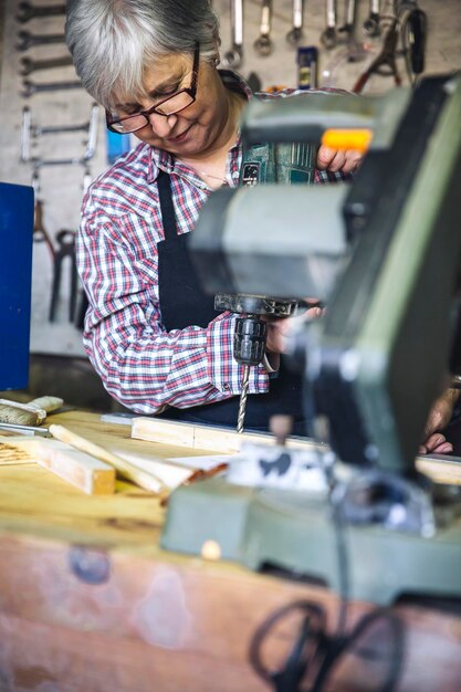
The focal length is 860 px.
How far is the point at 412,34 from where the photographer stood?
3117 millimetres

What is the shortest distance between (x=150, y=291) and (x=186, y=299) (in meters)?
0.09

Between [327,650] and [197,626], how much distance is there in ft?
0.45

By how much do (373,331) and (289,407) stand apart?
1399 millimetres

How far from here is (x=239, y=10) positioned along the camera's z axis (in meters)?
3.45

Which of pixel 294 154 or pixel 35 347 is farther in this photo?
pixel 35 347

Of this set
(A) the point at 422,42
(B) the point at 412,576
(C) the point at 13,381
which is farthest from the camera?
(A) the point at 422,42

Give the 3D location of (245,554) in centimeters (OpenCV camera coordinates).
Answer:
(2, 21, 86)

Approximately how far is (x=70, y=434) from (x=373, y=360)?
31.7 inches

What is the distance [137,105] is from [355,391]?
4.31 ft

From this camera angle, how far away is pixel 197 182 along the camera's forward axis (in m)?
2.14

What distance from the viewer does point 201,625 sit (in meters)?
0.86

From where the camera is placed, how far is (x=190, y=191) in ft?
7.09

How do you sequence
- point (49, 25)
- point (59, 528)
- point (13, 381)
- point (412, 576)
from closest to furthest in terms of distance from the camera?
point (412, 576) → point (59, 528) → point (13, 381) → point (49, 25)

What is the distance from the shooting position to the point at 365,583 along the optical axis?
79cm

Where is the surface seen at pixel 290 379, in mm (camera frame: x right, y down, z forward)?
(148, 84, 2133)

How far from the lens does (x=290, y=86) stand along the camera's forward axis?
337cm

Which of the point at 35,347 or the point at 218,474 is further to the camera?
the point at 35,347

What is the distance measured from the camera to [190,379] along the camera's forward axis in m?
1.94

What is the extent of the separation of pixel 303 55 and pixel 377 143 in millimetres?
2643

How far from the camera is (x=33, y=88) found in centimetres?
391

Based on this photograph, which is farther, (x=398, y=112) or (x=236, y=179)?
(x=236, y=179)

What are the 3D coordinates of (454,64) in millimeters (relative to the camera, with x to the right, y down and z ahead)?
(820, -1028, 3139)
